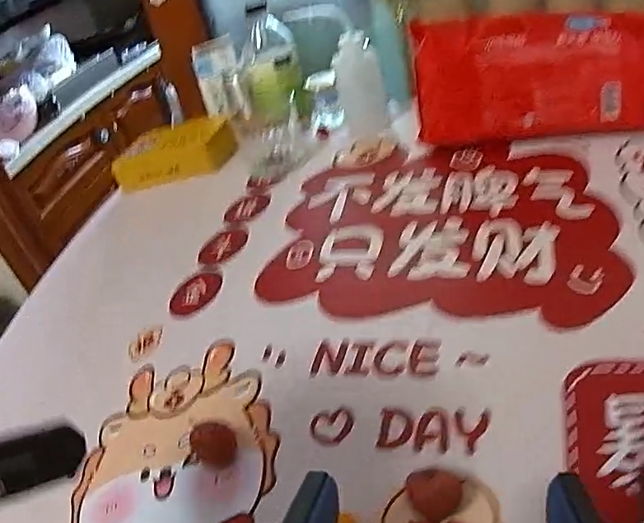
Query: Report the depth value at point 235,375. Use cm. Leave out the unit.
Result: 37.7
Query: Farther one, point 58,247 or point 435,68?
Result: point 58,247
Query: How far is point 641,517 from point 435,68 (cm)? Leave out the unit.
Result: 45.7
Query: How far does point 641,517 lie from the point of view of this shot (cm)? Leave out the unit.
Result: 20.4
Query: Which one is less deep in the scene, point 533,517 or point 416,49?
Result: point 533,517
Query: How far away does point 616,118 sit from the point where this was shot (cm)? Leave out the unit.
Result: 49.3
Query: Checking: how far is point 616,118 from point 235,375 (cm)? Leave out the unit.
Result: 48.7
